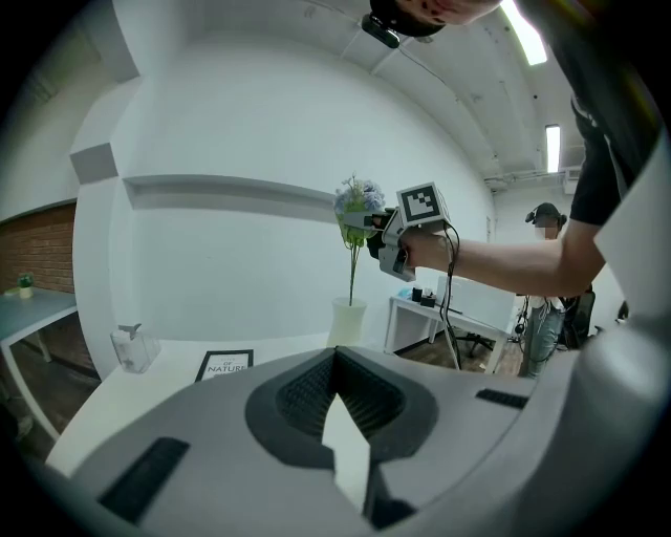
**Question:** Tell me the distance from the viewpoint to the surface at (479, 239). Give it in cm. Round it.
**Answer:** 226

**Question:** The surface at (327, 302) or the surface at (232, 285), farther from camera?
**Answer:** surface at (327, 302)

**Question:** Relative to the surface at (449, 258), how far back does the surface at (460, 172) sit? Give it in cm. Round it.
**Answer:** 158

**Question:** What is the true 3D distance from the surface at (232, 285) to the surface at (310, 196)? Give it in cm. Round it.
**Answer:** 75

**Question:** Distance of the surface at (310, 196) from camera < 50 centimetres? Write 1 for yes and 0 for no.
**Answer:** 0

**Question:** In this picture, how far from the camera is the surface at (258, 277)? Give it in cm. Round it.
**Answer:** 91

